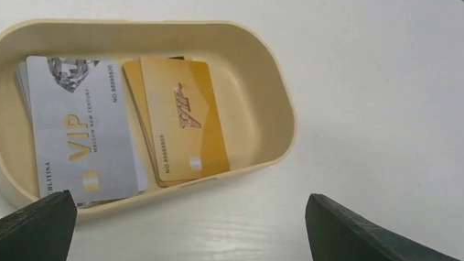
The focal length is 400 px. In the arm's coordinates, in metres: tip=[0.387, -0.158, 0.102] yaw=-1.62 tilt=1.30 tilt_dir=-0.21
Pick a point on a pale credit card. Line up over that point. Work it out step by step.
Pale credit card: at (83, 146)
Spot straight below the gripper: (112, 237)
Gap right in the image: about -0.025 m
Gap up in the image: about 0.046 m
Image right, in the arm's axes = (cos(yaw), sin(yaw)) = (cos(-1.62), sin(-1.62)) = (-0.049, -0.999)
Image up, in the arm's axes = (-sin(yaw), cos(yaw)) = (0.999, -0.049)
Move = gap right * image right + gap up * image up = -0.025 * (-0.049, -0.999) + 0.046 * (0.999, -0.049) = (0.047, 0.023) m
Target = tip + move = (0.387, -0.158) + (0.047, 0.023) = (0.434, -0.135) m
Distance to move = sqrt(0.047^2 + 0.023^2) = 0.052 m
Already lined up (within 0.02 m)? 0.052 >= 0.02, so no
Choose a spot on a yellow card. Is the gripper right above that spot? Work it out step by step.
Yellow card: at (191, 156)
Spot straight below the gripper: (112, 237)
Gap right in the image: about 0.044 m
Gap up in the image: about 0.054 m
Image right, in the arm's axes = (cos(yaw), sin(yaw)) = (cos(-1.62), sin(-1.62)) = (-0.049, -0.999)
Image up, in the arm's axes = (-sin(yaw), cos(yaw)) = (0.999, -0.049)
Move = gap right * image right + gap up * image up = 0.044 * (-0.049, -0.999) + 0.054 * (0.999, -0.049) = (0.052, -0.047) m
Target = tip + move = (0.387, -0.158) + (0.052, -0.047) = (0.439, -0.205) m
Distance to move = sqrt(0.052^2 + (-0.047)^2) = 0.070 m
Lined up (within 0.02 m)? 0.070 >= 0.02, so no
